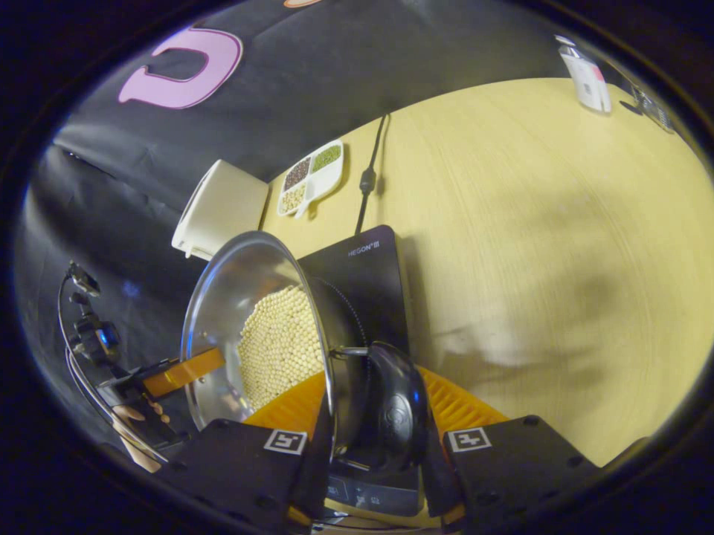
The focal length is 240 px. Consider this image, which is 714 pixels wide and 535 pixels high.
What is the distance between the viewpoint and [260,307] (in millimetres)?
270

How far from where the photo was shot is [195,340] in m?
0.257

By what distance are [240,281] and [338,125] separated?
35.1 centimetres

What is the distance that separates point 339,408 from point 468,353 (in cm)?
10.2

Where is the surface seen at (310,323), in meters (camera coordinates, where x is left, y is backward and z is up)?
(0.044, -0.215, -0.060)

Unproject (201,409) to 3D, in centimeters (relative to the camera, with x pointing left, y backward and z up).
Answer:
(20.7, -20.3, -20.4)

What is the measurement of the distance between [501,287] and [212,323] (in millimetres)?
336

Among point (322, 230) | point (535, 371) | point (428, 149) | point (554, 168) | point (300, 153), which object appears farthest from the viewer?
point (300, 153)

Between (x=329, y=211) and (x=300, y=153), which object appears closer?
(x=329, y=211)

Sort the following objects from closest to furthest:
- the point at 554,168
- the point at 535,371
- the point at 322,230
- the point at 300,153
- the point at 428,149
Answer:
1. the point at 535,371
2. the point at 554,168
3. the point at 428,149
4. the point at 322,230
5. the point at 300,153

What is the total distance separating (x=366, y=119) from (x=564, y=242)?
0.391 metres

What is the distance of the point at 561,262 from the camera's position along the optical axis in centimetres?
12.4

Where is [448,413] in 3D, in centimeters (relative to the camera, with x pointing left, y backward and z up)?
(-4.0, -8.2, -7.5)

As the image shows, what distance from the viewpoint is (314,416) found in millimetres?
88

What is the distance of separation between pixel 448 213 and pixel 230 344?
1.055 feet

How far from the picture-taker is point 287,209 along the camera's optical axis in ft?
1.157

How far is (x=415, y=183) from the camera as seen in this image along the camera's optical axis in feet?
0.740

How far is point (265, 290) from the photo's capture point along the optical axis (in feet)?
0.870

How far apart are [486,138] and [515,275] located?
170 mm

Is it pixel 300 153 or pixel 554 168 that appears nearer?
pixel 554 168

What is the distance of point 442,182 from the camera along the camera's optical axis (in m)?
0.206

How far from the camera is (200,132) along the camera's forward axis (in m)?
0.320

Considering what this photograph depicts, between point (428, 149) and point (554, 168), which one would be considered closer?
point (554, 168)
